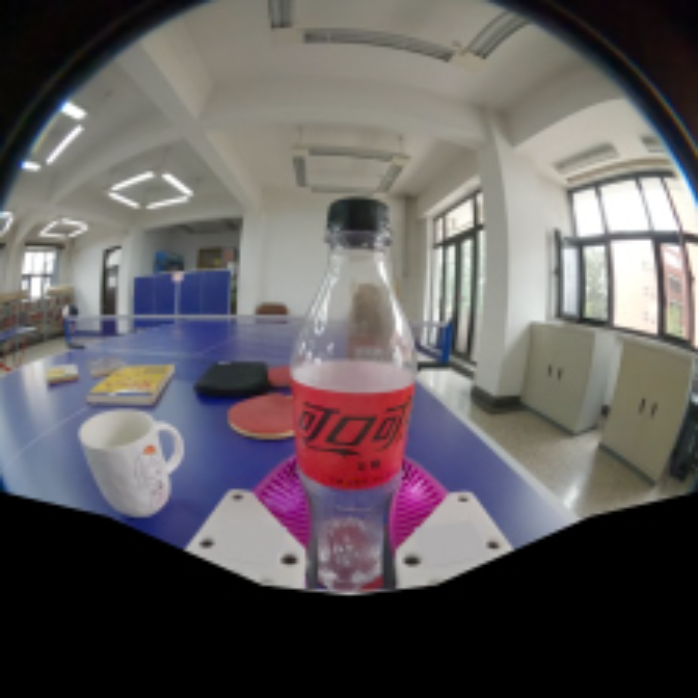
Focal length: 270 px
Q1. Give the depth of pixel (x=415, y=191) relative to the camera. Report lengths in m. Just the number.
A1. 5.33

Q2. what is distance of pixel (x=197, y=419) to the camera
Report lengths in m. Just the number.
A2. 0.38

Q3. Distance from pixel (x=269, y=384) to pixel (x=422, y=297) in m? Just the number.
A3. 5.53

Q4. Work out how far pixel (x=253, y=176) is from pixel (x=415, y=191). Report lengths in m. Just the number.
A4. 3.56

